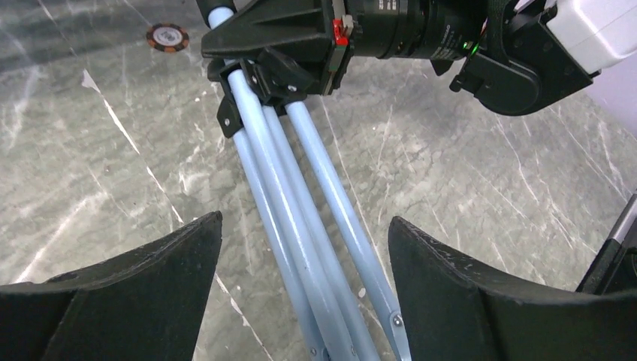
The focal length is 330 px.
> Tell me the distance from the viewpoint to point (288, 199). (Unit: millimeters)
178 millimeters
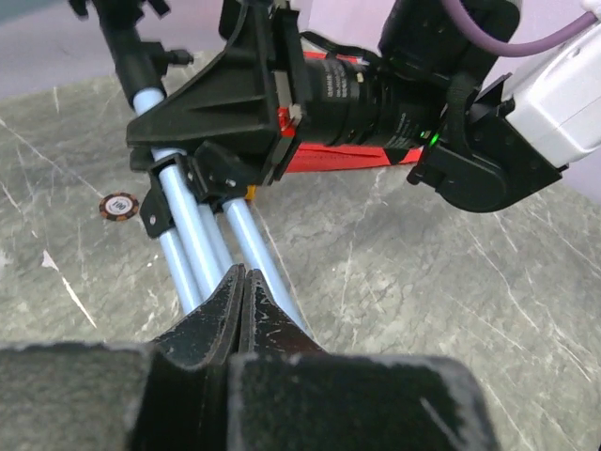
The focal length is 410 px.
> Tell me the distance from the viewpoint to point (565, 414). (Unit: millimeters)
355 millimeters
